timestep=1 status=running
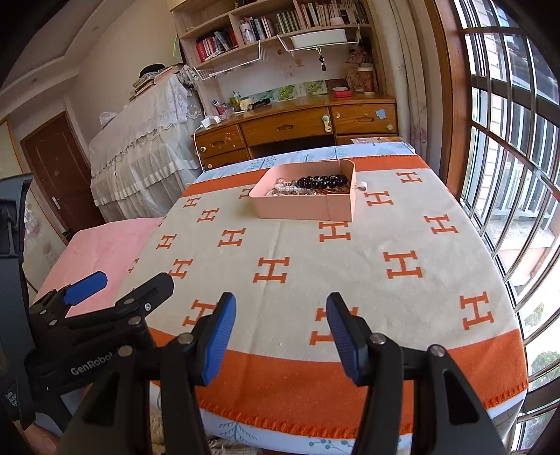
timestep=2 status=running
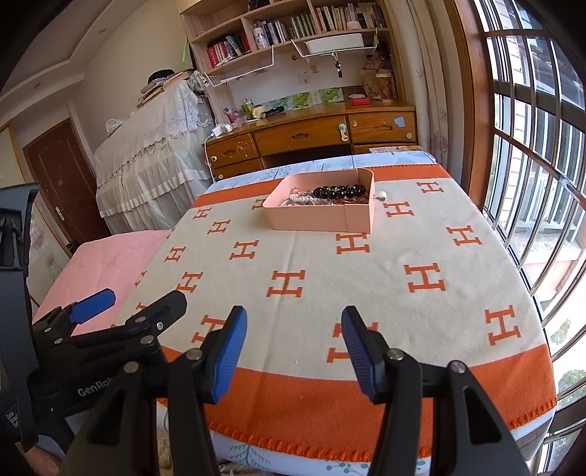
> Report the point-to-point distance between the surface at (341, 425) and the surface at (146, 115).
That's roughly 75.6 in.
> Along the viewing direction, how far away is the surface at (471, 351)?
Estimated at 6.0 in.
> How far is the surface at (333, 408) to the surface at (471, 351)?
5.8 in or so.
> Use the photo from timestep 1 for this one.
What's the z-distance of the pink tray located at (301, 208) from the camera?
Close to 13.4 in.
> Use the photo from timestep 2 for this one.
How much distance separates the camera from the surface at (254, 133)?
I'd say 42.1 in.
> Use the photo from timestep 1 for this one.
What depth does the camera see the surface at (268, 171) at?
About 16.8 in.
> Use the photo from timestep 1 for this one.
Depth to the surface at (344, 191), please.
That's 14.1 in.
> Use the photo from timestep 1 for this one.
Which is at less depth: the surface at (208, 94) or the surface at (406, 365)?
The surface at (406, 365).
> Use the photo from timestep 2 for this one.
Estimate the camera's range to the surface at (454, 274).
The camera is 8.8 in from the surface at (454, 274).
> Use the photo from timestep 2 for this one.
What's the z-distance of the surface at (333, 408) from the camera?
I'd estimate 6.4 in.
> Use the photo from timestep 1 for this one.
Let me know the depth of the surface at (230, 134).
It's roughly 43.5 in from the lens.
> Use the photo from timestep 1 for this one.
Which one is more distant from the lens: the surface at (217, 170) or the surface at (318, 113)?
The surface at (318, 113), I'd say.
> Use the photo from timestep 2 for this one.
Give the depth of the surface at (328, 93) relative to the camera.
It's 49.3 in away.
